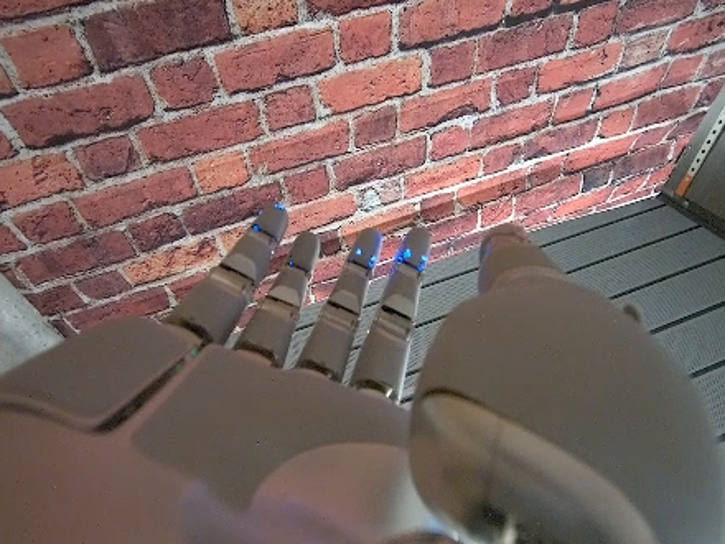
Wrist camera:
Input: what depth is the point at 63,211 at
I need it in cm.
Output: 58 cm
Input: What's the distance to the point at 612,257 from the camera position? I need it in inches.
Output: 73 in
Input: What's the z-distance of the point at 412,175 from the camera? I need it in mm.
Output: 772 mm
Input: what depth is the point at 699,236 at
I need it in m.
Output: 1.90 m
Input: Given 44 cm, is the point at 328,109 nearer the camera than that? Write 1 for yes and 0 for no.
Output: 0
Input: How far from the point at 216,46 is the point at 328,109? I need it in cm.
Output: 19 cm
